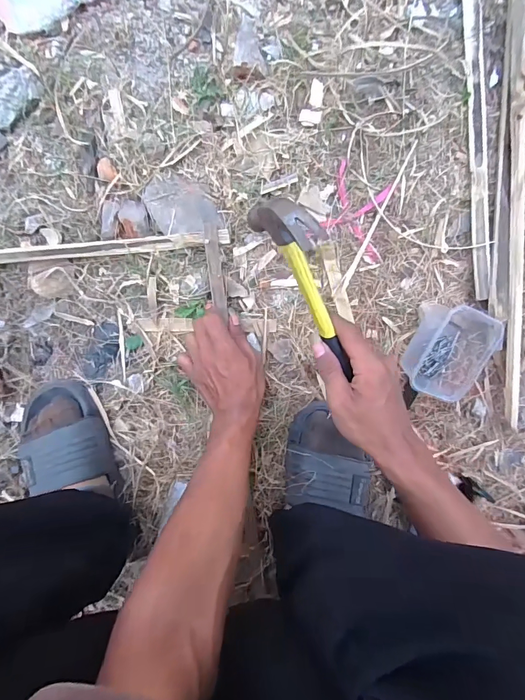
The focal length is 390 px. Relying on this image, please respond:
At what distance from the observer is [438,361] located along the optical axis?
1.565ft

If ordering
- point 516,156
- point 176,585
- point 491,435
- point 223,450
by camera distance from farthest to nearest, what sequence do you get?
point 491,435, point 516,156, point 223,450, point 176,585

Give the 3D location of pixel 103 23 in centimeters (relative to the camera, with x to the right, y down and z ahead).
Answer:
(-18.1, -37.2, 43.9)

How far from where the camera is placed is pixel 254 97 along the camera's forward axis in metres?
0.438

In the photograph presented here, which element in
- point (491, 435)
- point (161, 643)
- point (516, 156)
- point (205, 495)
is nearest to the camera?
point (161, 643)

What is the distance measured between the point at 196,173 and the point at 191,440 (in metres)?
0.330

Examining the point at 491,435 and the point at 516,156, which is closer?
the point at 516,156

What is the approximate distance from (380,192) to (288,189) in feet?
0.355

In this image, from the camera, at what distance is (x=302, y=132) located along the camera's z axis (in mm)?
443

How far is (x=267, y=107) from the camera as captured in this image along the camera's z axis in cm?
44.1

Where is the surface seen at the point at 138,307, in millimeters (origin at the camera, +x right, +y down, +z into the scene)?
(-153, -52, 473)

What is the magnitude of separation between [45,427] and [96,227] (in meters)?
0.253

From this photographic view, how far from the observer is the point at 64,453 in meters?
0.470

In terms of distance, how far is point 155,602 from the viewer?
26.5cm

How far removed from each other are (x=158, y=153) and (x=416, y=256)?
327 millimetres

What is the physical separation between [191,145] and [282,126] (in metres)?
0.107

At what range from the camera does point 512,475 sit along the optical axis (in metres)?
0.515

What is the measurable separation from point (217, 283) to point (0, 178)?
0.292 m

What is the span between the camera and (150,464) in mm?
520

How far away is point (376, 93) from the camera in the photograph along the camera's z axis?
0.431m

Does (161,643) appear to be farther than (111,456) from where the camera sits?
No

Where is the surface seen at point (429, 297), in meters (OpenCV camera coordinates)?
(0.204, -0.064, 0.471)

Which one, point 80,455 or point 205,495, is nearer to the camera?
point 205,495
